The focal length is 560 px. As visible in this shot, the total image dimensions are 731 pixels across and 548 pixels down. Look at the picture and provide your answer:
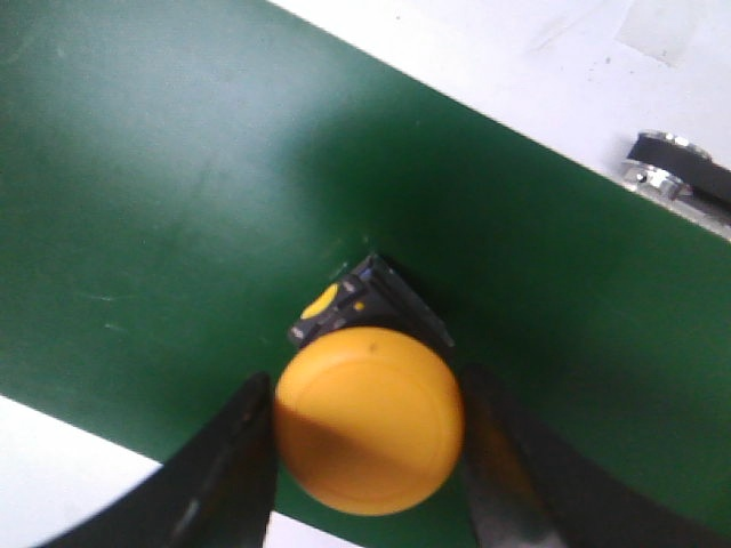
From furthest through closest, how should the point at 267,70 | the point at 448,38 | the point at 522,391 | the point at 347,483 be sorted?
the point at 448,38 > the point at 522,391 > the point at 267,70 > the point at 347,483

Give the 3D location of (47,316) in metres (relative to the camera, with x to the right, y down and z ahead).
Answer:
(-0.100, 0.018, 0.181)

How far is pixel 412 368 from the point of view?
0.326 feet

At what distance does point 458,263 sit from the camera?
0.181m

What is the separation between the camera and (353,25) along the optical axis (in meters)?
0.230

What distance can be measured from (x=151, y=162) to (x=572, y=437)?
165mm

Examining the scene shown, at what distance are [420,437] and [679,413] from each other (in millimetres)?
139

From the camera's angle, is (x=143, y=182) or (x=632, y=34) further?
(x=632, y=34)

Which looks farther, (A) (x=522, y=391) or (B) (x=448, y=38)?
(B) (x=448, y=38)

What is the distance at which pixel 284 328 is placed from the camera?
18.4 centimetres

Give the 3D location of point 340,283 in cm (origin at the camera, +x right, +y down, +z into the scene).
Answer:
(-0.6, 0.6, 14.9)

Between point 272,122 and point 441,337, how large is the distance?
82 millimetres

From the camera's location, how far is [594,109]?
0.240m

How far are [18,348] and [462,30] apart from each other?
0.202 meters

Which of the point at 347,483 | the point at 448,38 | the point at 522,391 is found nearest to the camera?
the point at 347,483

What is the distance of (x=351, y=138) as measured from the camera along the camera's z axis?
173 mm

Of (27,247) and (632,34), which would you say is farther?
(632,34)

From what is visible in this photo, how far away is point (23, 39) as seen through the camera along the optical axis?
16.6 centimetres

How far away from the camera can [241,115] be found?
6.74 inches

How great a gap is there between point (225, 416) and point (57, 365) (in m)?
0.118

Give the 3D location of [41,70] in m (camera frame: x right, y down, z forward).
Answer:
(-0.094, -0.056, 0.168)

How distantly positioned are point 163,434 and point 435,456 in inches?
4.83

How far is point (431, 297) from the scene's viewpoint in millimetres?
183
